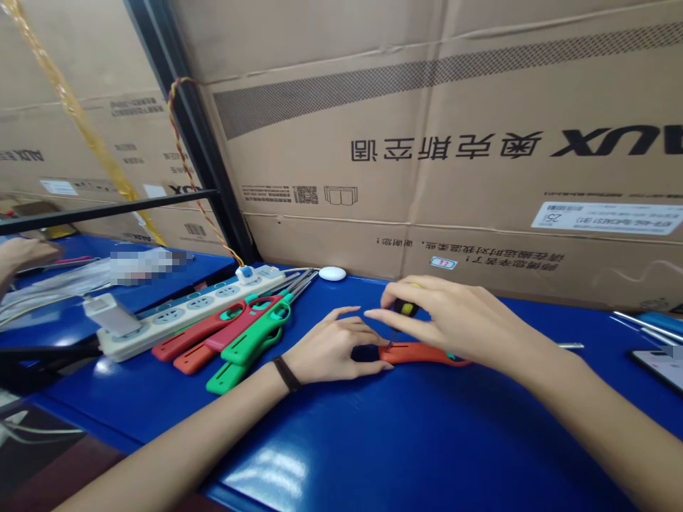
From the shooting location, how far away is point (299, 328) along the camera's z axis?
38.0 centimetres

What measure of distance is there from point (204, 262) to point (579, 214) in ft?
2.450

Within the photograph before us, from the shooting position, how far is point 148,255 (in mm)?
643

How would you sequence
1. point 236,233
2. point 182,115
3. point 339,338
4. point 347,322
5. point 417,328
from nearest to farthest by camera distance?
point 417,328, point 339,338, point 347,322, point 182,115, point 236,233

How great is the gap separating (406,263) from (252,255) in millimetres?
377

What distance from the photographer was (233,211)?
1.635 ft

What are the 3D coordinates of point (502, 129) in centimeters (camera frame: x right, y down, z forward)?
(19.2, -19.9, 26.6)

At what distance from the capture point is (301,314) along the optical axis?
1.355 feet

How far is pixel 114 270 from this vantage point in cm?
56.4

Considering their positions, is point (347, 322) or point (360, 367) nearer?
point (360, 367)

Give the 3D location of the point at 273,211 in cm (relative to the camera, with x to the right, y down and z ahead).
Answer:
(-13.9, -12.0, 47.3)

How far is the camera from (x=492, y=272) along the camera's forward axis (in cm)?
39.6

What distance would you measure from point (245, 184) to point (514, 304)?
59.2cm

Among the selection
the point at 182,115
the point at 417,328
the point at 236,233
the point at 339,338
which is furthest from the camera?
the point at 236,233

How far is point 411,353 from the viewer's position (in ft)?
0.939

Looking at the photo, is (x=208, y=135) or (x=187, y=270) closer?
(x=208, y=135)

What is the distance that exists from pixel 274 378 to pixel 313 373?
3.8 cm

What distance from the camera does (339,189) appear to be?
388mm

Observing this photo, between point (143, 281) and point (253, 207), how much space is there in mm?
339

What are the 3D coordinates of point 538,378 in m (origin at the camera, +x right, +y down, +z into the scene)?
(0.125, 0.103, 0.141)

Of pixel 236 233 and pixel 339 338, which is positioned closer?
pixel 339 338

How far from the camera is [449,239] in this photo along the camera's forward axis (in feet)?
1.244

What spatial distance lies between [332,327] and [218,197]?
1.338 ft
